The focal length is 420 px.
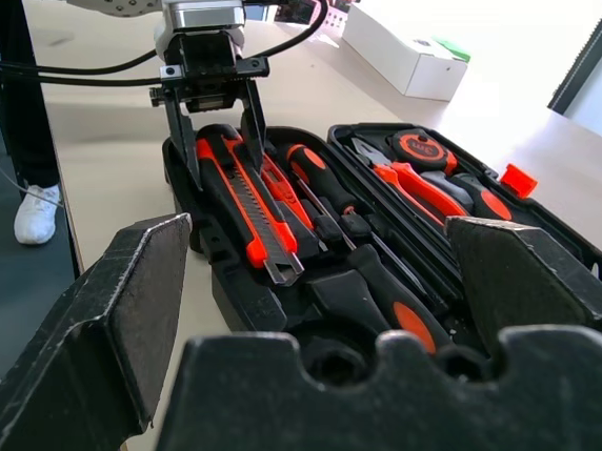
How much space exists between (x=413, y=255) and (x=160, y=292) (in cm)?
22.2

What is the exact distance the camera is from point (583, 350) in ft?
0.165

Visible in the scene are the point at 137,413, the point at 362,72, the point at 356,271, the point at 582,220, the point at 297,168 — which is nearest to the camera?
the point at 137,413

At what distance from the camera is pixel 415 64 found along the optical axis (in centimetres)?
57.6

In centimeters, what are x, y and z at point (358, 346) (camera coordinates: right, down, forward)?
(3.0, 6.4, 22.1)

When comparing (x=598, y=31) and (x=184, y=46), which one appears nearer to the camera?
(x=184, y=46)

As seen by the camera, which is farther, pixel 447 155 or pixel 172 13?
pixel 447 155

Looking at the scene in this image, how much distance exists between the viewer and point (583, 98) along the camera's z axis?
770mm

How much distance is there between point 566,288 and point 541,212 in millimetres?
349

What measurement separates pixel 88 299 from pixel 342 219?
242 mm

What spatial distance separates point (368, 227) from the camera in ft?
0.952

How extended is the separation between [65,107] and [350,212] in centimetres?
28.1

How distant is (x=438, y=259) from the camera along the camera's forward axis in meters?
0.268

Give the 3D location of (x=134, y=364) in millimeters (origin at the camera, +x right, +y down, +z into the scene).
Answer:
(-26, 21, 64)

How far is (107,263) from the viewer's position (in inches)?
2.63

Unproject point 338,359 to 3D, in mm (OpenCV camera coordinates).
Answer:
(5, 19, 59)

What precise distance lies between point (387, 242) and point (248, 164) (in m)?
0.114

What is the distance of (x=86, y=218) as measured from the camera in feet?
0.887

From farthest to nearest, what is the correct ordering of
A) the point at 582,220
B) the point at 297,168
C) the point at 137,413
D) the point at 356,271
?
1. the point at 582,220
2. the point at 297,168
3. the point at 356,271
4. the point at 137,413

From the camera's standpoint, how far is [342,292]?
0.237 m

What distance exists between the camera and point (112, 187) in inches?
11.89

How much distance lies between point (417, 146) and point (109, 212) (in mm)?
280

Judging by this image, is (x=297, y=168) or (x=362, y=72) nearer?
(x=297, y=168)
